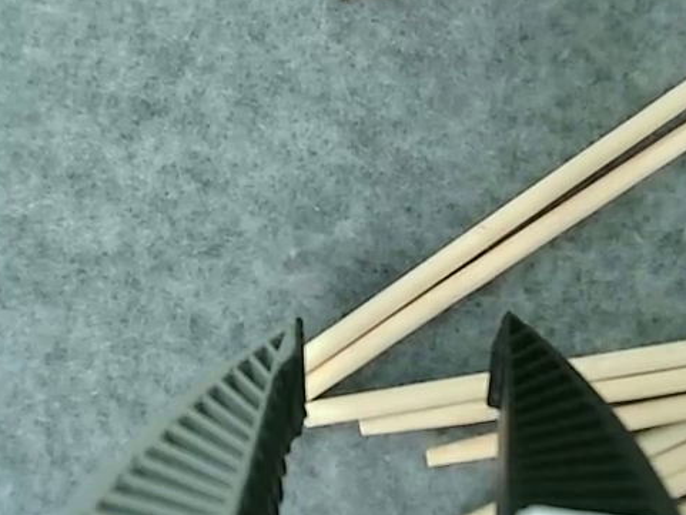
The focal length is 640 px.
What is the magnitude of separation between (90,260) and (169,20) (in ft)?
0.187

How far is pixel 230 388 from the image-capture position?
0.355 feet

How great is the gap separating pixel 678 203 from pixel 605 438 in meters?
0.076

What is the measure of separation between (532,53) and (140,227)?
0.321ft

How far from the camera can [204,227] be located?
0.149 metres

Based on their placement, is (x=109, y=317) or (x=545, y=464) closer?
(x=545, y=464)

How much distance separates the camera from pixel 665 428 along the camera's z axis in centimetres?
14.4

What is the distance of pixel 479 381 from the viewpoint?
14.2 centimetres

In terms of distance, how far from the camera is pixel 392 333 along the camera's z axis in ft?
0.467

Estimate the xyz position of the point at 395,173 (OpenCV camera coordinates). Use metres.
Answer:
(0.012, -0.019, 0.147)

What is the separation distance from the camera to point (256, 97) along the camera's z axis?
0.148m

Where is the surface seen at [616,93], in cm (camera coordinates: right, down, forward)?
(6.3, -3.8, 14.5)

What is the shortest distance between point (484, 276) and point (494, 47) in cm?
5.2

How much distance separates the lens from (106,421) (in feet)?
0.498

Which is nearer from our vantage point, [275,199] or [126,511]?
[126,511]

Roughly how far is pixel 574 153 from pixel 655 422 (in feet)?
0.209

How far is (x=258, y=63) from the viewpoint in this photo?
0.484ft

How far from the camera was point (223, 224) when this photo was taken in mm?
149

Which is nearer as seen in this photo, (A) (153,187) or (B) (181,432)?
(B) (181,432)

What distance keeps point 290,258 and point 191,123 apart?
3.8 cm

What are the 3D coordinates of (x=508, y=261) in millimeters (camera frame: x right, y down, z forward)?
(37, 1, 142)
